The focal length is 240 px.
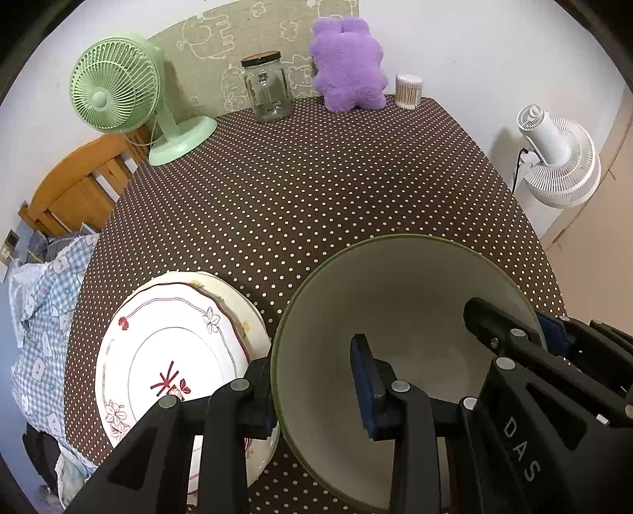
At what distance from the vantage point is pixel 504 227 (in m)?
0.24

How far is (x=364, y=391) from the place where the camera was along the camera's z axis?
0.264 ft

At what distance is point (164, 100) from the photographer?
315 millimetres

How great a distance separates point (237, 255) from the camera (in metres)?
0.25

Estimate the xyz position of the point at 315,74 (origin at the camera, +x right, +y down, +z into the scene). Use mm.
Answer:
(-7, -440, 402)

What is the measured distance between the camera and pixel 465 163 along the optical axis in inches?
11.76

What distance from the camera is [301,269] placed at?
23.5cm

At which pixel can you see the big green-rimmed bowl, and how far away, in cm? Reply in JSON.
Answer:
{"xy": [400, 300], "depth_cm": 13.4}

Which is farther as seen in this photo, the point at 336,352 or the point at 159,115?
the point at 159,115

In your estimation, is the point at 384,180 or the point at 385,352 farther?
the point at 384,180

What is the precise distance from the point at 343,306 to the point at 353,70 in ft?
1.39

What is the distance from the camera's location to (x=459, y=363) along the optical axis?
4.87 inches

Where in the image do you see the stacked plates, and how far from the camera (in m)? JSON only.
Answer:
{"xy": [170, 340], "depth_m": 0.181}

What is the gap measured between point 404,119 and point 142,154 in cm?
64.5

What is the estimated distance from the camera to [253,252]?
25.1 cm

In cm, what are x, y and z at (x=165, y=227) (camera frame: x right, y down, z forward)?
(-21.7, -6.7, 29.0)

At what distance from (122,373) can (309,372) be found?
201 millimetres

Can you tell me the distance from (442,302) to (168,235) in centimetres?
32.5

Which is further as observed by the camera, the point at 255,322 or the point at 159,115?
the point at 159,115

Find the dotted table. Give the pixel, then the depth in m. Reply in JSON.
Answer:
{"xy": [316, 189], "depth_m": 0.287}
